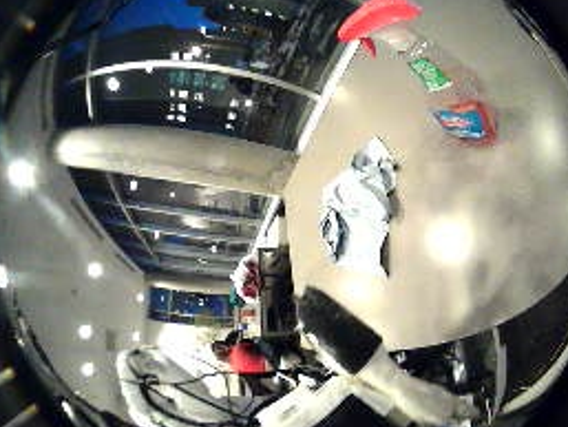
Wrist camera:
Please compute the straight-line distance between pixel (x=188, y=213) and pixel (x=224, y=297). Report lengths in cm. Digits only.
390.5
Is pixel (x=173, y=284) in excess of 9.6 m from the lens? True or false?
false
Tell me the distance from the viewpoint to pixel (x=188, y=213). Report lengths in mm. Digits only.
3388
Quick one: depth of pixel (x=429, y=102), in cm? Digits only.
24.0
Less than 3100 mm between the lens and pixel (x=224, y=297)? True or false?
false
